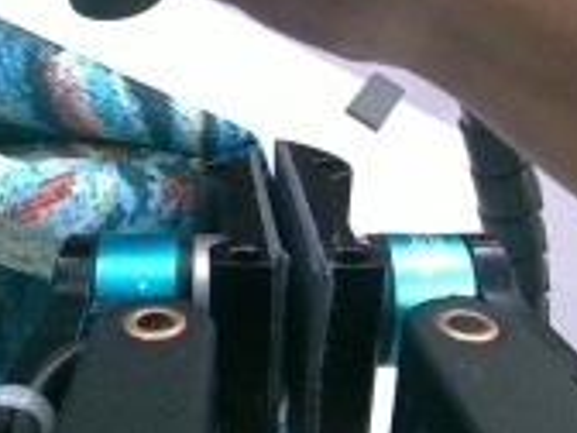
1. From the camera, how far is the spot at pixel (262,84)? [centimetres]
Around 37.9 centimetres
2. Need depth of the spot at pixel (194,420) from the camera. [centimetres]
Around 6.0 centimetres
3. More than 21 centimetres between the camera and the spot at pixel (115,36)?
Yes
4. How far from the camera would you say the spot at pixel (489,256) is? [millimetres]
Around 93 millimetres
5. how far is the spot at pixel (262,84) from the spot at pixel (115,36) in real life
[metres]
Around 0.078 metres
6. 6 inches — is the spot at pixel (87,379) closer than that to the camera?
Yes
